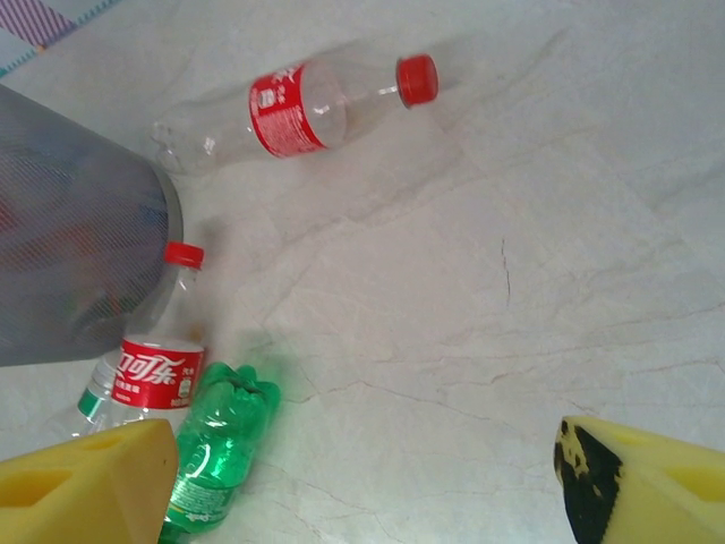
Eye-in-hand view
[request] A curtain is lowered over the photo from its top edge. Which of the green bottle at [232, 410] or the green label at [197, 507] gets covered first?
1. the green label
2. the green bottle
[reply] 2. the green bottle
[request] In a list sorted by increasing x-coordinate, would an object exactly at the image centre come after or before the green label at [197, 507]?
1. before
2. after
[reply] 2. after
